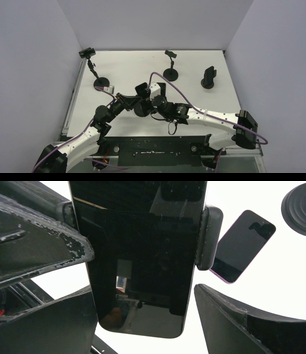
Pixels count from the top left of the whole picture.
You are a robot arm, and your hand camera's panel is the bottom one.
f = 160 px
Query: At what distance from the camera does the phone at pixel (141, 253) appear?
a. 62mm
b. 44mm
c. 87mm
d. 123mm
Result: c.
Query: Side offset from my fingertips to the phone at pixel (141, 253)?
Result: 4mm left.
